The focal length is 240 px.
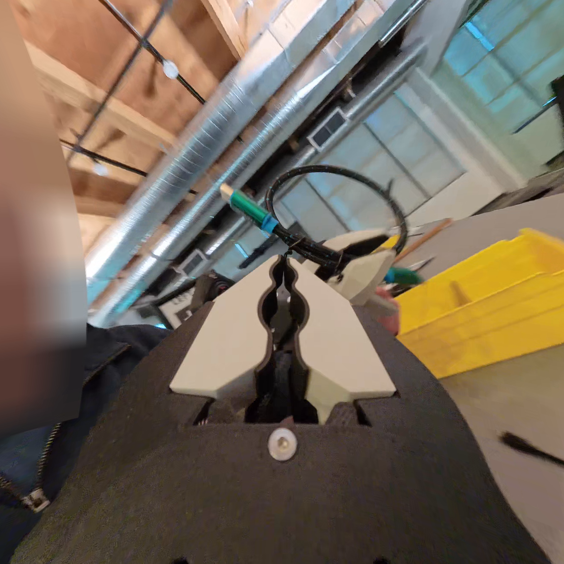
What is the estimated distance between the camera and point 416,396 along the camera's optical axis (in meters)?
0.063

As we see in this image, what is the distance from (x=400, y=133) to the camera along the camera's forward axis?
4579mm

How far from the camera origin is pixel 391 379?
6.7 centimetres

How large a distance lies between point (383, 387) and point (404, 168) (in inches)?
221.44

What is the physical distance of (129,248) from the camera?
3272mm

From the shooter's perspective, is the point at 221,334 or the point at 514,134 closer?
the point at 221,334

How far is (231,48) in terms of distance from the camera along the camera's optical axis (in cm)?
244.4

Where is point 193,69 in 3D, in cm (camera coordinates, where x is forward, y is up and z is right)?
(255.7, 229.3, -95.4)

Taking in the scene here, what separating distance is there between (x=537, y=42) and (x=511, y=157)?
1.826 metres

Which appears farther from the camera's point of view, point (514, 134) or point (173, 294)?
point (514, 134)

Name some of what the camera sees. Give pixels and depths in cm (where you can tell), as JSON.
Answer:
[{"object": "yellow bin", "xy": [488, 299], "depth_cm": 32.0}, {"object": "cable", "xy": [399, 219]}]

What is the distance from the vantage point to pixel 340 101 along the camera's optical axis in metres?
4.258

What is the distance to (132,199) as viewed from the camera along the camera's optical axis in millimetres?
2881

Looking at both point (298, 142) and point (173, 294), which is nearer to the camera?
point (173, 294)

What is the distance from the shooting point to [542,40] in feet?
12.416

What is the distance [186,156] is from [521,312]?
3089 mm

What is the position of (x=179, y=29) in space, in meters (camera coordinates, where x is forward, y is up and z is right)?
(2.187, 2.336, -0.949)

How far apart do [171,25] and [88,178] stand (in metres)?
1.799
